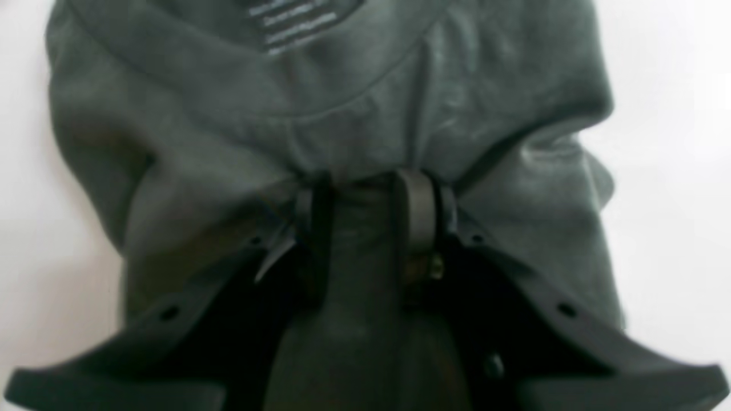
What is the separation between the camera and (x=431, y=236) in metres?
0.089

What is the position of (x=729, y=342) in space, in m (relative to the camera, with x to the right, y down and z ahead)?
(0.136, 0.051, 0.114)

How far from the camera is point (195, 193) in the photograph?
0.112 m

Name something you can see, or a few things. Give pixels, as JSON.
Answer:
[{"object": "T-shirt", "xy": [343, 115]}]

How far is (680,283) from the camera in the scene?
0.117 meters

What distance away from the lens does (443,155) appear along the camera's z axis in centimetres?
11.6

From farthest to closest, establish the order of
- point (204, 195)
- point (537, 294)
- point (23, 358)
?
point (23, 358)
point (204, 195)
point (537, 294)

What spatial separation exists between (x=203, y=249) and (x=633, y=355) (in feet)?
0.421

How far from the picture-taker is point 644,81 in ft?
0.386

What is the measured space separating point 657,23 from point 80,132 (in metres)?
0.228

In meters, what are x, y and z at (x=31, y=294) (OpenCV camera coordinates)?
(-0.169, 0.042, 0.150)

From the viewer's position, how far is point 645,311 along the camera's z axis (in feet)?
0.390

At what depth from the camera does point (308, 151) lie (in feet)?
0.375

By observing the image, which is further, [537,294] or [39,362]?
[39,362]

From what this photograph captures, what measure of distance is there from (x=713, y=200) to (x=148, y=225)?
0.214 metres

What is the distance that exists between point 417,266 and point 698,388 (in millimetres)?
60

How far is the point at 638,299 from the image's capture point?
0.119 meters

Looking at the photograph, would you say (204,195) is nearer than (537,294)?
No
